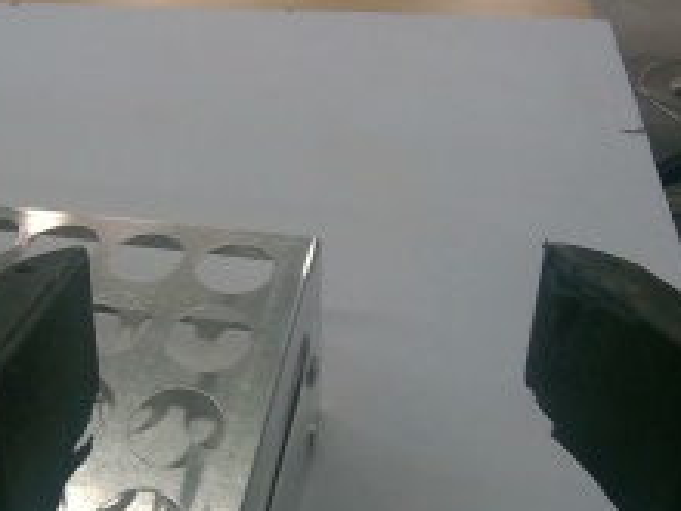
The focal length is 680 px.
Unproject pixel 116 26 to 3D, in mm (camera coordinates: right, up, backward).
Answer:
(-150, 152, -442)

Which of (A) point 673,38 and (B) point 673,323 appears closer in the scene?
(B) point 673,323

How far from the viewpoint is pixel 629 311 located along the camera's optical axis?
85 millimetres

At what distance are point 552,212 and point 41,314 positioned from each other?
10.06 inches

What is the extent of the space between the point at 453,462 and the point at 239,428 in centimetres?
10.4

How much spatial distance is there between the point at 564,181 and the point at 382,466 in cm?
16.8

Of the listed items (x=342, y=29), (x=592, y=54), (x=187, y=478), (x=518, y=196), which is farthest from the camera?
(x=342, y=29)

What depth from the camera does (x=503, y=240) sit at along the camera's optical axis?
285mm

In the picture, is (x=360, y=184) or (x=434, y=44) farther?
(x=434, y=44)

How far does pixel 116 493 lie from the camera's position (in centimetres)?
11.8

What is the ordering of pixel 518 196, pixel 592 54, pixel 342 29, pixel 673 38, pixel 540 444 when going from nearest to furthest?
pixel 540 444 → pixel 518 196 → pixel 592 54 → pixel 342 29 → pixel 673 38

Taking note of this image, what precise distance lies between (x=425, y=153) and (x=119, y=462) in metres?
0.241

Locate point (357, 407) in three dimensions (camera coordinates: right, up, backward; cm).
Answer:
(0.5, -5.1, -22.6)

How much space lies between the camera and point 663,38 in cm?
194.3

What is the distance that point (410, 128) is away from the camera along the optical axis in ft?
1.143

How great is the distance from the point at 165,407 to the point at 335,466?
0.091 m

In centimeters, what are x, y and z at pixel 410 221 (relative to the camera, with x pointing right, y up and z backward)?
(2.9, 1.4, -29.3)

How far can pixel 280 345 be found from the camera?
0.145 meters

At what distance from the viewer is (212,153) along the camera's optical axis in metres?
0.332

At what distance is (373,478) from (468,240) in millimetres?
117

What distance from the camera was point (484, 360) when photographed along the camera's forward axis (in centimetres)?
23.9

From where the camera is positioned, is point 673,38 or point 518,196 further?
point 673,38

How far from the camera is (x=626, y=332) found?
0.085 metres
